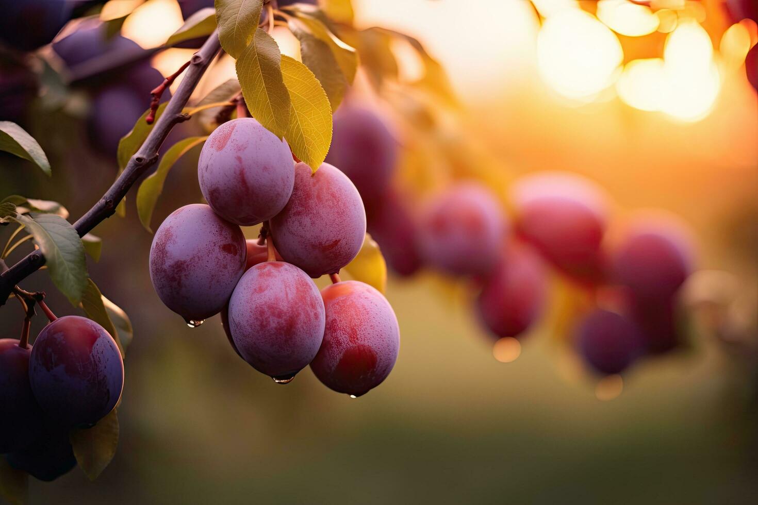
How far back from the lens is the red blushed plum near (195, 261)?
A. 37.7cm
B. 173.2cm
C. 104.2cm
D. 62.7cm
A
Need depth of the plum stem near (160, 91) from the camera.
A. 166.3cm
B. 82.1cm
C. 40.5cm
C
What depth does the camera see the green leaf near (307, 114) at?
A. 65.7cm
B. 12.2cm
C. 37.4cm
D. 21.3cm
C
Let me know the length of the plum stem near (160, 91).
A. 2.2cm
B. 3.3cm
C. 1.5cm
B
I'm about to grab the plum stem near (160, 91). How wide is it?
0.4cm
Does the red blushed plum near (195, 261) surpass 8cm in width?
A. No
B. Yes
A
